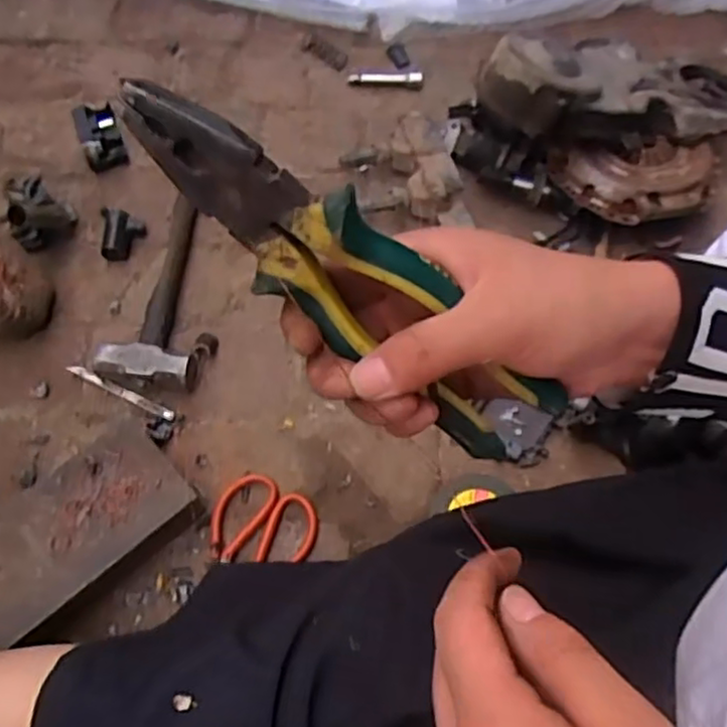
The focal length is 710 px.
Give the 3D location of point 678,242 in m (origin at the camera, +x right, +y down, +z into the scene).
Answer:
(0.401, -0.155, 0.903)

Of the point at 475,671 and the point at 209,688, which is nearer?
the point at 475,671

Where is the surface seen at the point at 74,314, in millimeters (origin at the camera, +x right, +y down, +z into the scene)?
(-341, -57, 834)

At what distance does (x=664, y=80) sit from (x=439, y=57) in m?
0.311

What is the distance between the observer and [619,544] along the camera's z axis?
403mm

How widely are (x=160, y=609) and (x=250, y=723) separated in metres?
0.283

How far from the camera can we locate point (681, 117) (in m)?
0.876

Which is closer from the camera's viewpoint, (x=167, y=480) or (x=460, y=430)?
(x=460, y=430)

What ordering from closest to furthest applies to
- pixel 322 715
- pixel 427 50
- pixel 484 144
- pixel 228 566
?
pixel 322 715 → pixel 228 566 → pixel 484 144 → pixel 427 50

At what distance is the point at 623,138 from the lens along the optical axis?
840mm

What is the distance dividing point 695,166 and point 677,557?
653mm

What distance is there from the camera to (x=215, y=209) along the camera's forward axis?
9.79 inches

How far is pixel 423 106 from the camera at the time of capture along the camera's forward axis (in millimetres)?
1044

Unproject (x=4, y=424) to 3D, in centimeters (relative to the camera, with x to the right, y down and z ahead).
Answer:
(-39.3, 6.7, 77.6)

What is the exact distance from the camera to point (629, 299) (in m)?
0.267

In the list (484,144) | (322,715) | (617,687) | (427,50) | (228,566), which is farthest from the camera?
(427,50)

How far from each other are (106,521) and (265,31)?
0.734 meters

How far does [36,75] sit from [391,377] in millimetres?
954

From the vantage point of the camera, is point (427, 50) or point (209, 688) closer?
point (209, 688)

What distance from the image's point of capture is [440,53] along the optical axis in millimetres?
1032

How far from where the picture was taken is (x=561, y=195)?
0.902 m

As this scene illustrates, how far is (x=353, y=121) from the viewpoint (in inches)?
39.46

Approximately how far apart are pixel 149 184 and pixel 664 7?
0.825m
